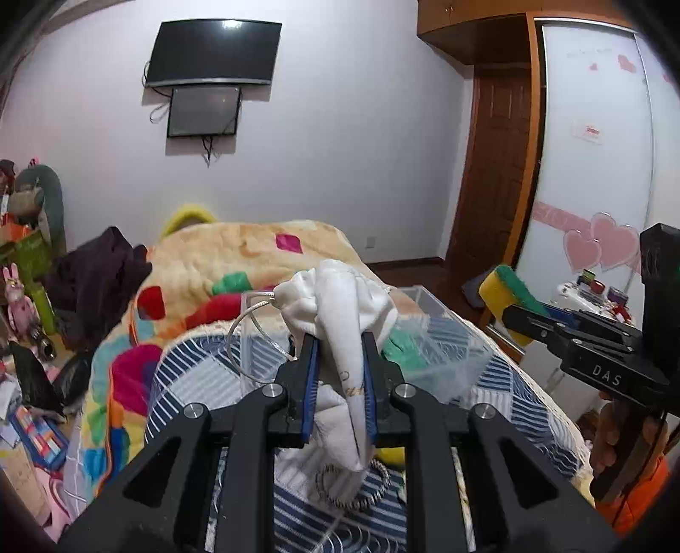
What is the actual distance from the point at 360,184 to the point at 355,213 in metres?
0.216

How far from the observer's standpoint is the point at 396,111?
5.344 ft

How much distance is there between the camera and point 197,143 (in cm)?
116.7

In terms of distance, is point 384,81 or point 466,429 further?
point 384,81

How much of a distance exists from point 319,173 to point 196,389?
1.576 meters

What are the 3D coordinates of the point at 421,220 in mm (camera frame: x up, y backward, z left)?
(488, -2208, -712)

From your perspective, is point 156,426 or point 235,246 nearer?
point 156,426

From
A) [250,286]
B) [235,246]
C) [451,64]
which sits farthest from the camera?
[451,64]

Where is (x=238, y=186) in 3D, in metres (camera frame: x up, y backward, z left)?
(0.526, -1.400, 0.603)

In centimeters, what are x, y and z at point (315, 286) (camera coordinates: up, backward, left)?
(-0.5, -12.5, 1.2)

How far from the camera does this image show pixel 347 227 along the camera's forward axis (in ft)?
6.190

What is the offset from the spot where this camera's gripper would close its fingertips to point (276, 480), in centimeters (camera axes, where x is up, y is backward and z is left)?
(-14.1, -3.7, 5.5)

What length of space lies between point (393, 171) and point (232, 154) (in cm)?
116.6

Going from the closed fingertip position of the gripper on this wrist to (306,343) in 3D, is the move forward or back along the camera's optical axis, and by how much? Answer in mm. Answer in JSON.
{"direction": "back", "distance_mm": 27}

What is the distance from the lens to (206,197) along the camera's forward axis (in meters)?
1.331

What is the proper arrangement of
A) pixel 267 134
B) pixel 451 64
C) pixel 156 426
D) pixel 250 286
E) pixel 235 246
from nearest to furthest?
pixel 156 426
pixel 250 286
pixel 235 246
pixel 267 134
pixel 451 64

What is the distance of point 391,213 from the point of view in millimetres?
2022

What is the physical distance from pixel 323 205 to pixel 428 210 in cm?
102.5

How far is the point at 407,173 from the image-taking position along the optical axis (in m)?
1.921

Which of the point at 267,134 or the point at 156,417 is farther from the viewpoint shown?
the point at 267,134

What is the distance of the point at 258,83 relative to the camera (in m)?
1.113

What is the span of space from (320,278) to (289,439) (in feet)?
0.254

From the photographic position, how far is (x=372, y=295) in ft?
0.441

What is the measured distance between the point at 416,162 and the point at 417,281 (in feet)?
3.246

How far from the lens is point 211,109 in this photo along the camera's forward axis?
105.9cm

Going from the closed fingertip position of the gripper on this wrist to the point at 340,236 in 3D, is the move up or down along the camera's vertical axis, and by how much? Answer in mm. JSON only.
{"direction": "up", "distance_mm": 181}

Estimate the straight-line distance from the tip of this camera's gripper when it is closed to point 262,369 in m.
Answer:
0.196
